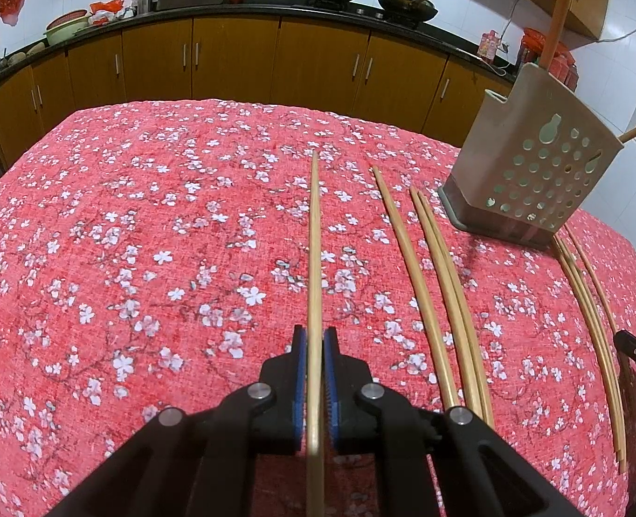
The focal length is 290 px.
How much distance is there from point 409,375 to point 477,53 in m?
2.101

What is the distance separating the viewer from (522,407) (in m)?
0.120

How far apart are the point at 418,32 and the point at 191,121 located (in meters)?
1.356

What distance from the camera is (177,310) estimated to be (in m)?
0.128

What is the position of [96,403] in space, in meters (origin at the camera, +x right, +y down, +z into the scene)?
(-0.099, 0.064, 0.087)

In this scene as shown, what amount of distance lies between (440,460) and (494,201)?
198mm

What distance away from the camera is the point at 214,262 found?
15.0 cm

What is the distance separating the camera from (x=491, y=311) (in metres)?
0.163

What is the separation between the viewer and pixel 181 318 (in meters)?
0.125

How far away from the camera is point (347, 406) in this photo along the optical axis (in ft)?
0.243

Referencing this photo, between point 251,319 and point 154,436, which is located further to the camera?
point 251,319

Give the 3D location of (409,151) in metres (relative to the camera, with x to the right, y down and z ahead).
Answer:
(0.099, -0.117, 0.285)

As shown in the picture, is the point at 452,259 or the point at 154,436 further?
the point at 452,259

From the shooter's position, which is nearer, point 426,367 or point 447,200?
point 426,367

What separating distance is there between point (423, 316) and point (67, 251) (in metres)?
0.224

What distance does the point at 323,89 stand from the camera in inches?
45.27

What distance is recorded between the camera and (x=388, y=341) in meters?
0.139
